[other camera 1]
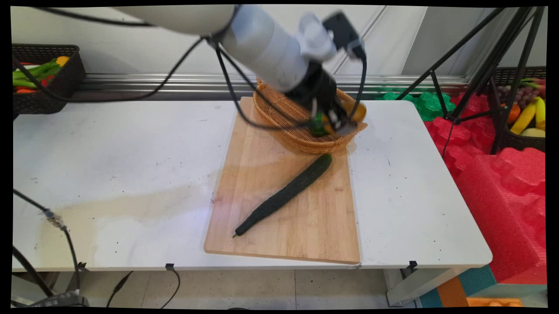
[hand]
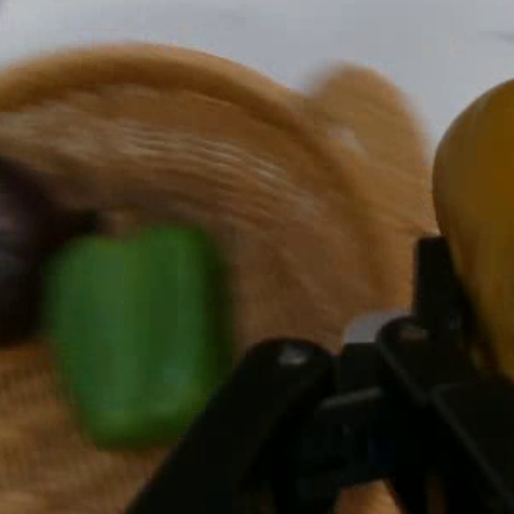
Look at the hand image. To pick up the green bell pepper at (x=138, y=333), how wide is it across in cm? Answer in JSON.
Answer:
{"result_cm": 7.0}
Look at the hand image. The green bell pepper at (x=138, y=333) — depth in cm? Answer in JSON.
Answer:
{"result_cm": 38.5}
